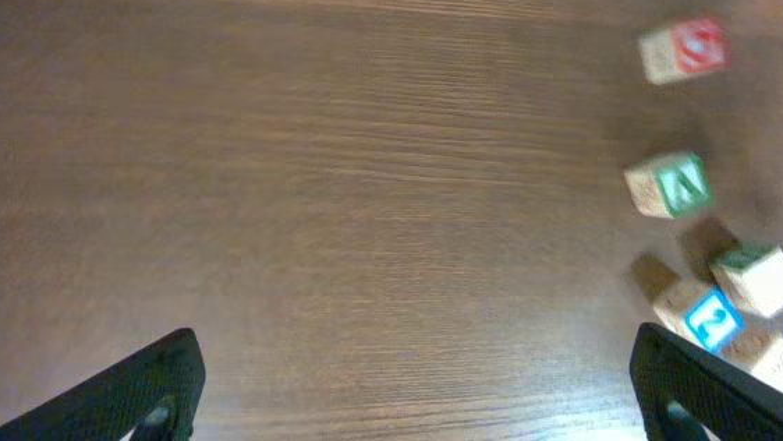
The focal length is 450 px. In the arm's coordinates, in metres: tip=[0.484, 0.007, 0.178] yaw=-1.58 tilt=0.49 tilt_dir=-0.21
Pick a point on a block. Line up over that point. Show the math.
Block: at (672, 194)
Spot straight below the gripper: (387, 251)
Offset right in the image ≈ 0.166 m
Offset up in the image ≈ 0.037 m
Image right, in the arm's axes = (cos(yaw), sin(yaw)) = (cos(-1.58), sin(-1.58)) = (-0.009, -1.000)
Image up, in the arm's axes = (-sin(yaw), cos(yaw)) = (1.000, -0.009)
Move = offset right × image right + offset up × image up = 0.166 × (-0.009, -1.000) + 0.037 × (1.000, -0.009) = (0.036, -0.166) m
Target = tip + move = (0.484, 0.007) + (0.036, -0.166) = (0.520, -0.159) m
Length of the move = √(0.036² + (-0.166)²) = 0.170 m
Lined up before the move (within 0.02 m)? 0.170 ≥ 0.02, so no
